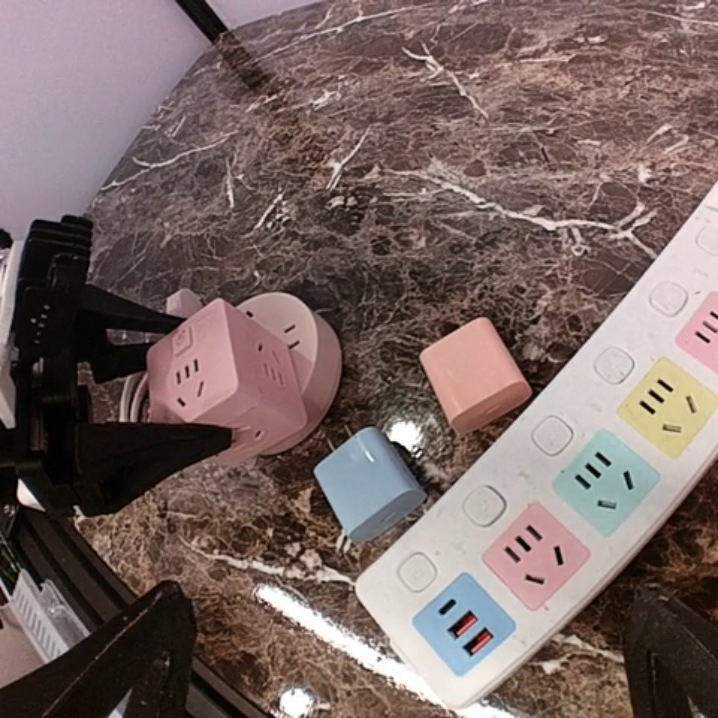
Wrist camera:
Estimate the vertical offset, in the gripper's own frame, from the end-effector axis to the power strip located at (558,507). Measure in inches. Move the gripper 2.1 inches down.
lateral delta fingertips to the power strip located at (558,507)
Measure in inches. Close to 2.4 inches right.
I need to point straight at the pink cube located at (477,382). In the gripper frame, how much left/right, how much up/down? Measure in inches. It's 1.2 inches right and 1.0 inches down.
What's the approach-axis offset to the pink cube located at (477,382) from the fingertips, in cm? 15.2 centimetres forward.
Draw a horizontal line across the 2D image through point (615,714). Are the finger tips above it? Yes.
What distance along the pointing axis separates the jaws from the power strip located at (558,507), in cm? Something like 9.2 centimetres.
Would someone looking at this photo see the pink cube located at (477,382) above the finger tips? Yes.
